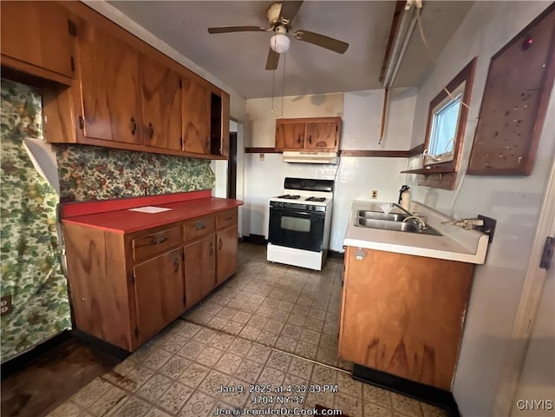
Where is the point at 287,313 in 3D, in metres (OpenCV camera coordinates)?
(0.09, 0.99, 2.08)

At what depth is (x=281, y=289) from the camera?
250cm

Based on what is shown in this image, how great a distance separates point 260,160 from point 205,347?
290 centimetres

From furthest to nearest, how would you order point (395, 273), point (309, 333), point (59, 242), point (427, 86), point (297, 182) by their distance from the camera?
1. point (297, 182)
2. point (427, 86)
3. point (309, 333)
4. point (59, 242)
5. point (395, 273)

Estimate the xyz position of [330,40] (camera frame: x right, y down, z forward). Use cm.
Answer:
(36, -114, 149)

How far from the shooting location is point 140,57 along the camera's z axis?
1.62 meters

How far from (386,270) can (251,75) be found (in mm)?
2699

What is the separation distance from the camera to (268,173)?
12.5 ft

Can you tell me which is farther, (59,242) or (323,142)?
(323,142)

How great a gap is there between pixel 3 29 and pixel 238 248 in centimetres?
317

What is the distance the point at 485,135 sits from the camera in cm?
117

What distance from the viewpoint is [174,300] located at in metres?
1.72

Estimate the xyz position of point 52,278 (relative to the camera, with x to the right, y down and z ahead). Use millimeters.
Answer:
(-1522, 472, 1490)

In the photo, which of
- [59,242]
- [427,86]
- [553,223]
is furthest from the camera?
[427,86]

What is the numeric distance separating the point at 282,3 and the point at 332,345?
7.86ft

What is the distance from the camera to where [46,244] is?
1445 millimetres

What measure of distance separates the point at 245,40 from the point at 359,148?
2073 millimetres

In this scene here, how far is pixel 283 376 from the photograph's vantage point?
143 cm

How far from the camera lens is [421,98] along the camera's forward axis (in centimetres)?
269

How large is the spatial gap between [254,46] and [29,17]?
5.07 ft

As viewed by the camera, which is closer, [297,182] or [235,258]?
[235,258]

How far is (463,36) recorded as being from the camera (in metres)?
1.59

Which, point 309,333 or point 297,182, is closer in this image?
point 309,333
